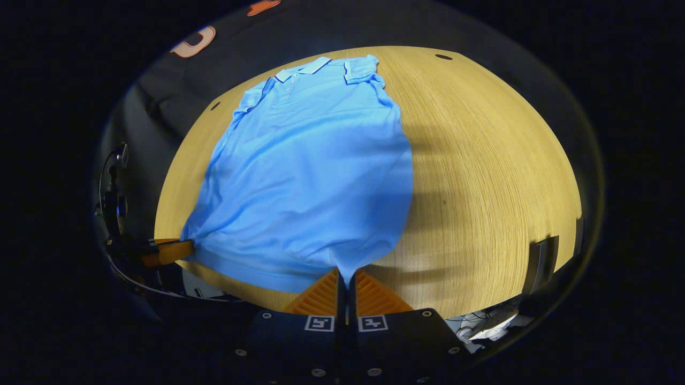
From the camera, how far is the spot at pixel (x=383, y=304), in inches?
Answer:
3.3 inches
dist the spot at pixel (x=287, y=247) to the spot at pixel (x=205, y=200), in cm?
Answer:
17.9 centimeters
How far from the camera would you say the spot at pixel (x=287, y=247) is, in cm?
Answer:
15.4 centimeters
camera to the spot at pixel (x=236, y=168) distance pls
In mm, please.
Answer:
209 millimeters
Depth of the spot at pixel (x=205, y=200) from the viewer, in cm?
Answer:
20.7 centimeters
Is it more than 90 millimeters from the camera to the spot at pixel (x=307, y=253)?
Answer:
yes
